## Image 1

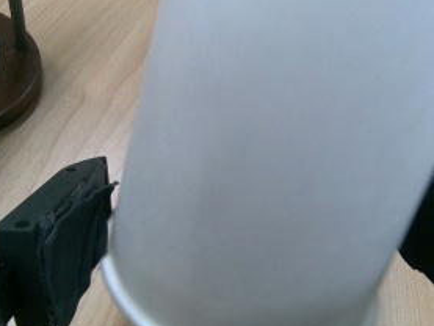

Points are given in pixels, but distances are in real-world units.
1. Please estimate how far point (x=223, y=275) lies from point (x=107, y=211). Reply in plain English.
My estimate is 3.9 centimeters.
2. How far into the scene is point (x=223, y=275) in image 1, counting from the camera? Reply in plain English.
Maybe 7.0 centimeters.
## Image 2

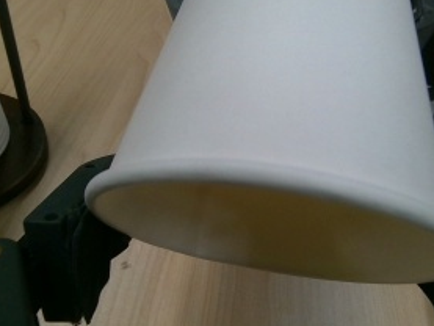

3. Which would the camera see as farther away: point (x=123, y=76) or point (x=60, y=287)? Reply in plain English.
Point (x=123, y=76), I'd say.
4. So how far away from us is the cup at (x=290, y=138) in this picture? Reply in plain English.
Approximately 5.1 centimeters.
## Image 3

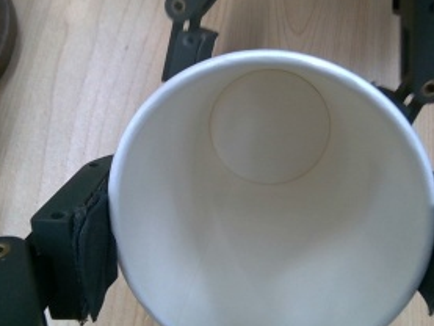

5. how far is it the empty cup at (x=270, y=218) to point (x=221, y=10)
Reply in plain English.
roughly 13.8 centimeters
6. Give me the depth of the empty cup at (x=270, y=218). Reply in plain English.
It's roughly 11.9 centimeters from the lens.
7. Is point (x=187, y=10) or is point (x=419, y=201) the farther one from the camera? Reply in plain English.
Point (x=187, y=10) is more distant.
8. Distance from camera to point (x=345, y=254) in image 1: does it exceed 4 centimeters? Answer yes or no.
Yes
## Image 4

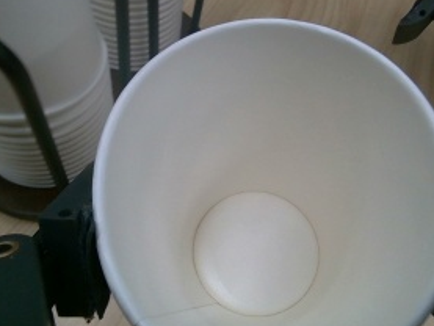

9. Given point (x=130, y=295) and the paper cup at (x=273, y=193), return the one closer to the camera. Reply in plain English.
The closer one is point (x=130, y=295).
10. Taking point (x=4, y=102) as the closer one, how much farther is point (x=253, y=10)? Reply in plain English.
19.5 centimeters, approximately.
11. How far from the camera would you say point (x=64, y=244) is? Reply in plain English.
Approximately 7.0 centimeters.
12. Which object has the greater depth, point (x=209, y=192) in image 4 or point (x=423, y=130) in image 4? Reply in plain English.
Point (x=209, y=192) in image 4 is farther.
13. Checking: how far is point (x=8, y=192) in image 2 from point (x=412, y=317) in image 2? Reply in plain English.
approx 26.0 centimeters
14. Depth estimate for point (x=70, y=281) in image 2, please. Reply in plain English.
Around 7.1 centimeters.
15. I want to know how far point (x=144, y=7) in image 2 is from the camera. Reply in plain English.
Maybe 40.1 centimeters.
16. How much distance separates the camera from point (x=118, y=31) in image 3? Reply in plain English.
Its depth is about 18.8 centimeters.
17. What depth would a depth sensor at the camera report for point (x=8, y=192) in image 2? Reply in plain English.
Roughly 20.3 centimeters.
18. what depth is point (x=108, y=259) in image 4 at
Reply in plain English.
That's 6.5 centimeters.
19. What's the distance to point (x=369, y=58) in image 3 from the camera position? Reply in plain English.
Close to 21.1 centimeters.
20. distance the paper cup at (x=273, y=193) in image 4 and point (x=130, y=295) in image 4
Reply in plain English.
Approximately 8.5 centimeters.
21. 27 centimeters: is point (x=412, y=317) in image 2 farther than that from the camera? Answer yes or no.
No
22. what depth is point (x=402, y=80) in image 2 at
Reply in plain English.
Maybe 6.4 centimeters.
